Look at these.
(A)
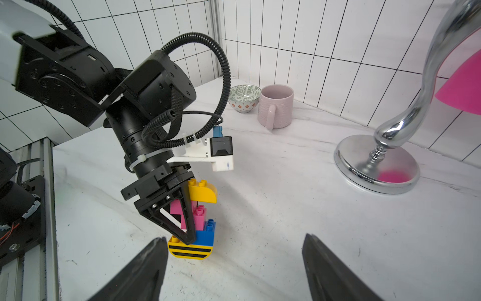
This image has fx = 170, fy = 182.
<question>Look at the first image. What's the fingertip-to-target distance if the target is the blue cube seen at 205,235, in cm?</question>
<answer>Roughly 16.6 cm</answer>
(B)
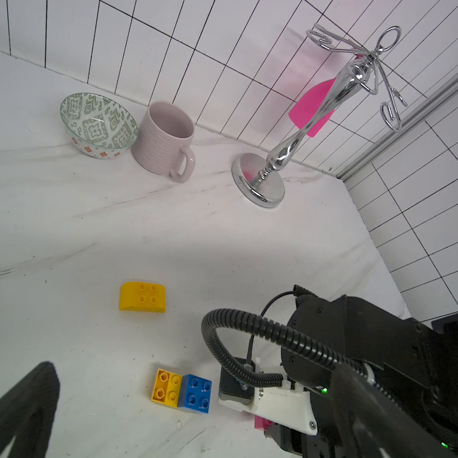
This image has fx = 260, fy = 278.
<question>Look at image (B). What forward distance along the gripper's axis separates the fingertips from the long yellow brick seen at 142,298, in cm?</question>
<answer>Roughly 20.1 cm</answer>
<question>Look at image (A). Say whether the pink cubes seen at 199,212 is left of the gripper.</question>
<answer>Yes</answer>
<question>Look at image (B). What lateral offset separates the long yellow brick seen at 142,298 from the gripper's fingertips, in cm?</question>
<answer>7.0 cm to the left</answer>
